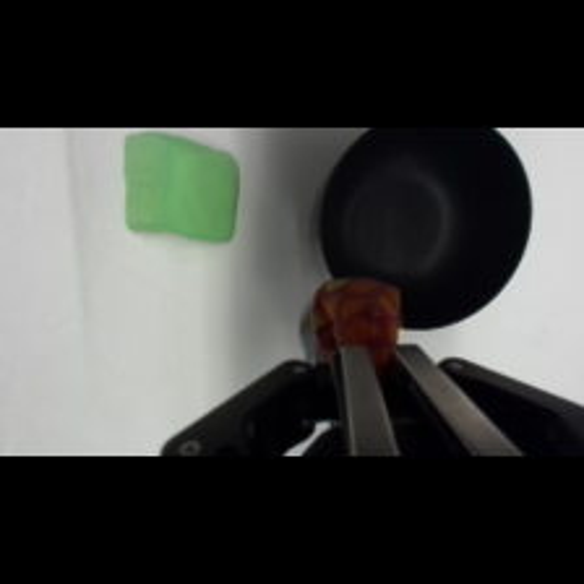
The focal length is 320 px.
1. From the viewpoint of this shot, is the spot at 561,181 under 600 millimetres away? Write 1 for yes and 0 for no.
1
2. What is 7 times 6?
42
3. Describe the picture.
A robot gripper holds a reddish-orange patterned object beside a black bowl, with a green block-like item on a white surface.
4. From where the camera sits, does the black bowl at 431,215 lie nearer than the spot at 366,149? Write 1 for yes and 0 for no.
0
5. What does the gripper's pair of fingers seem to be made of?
They look like they are made of metal.
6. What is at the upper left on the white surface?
A green block-like object
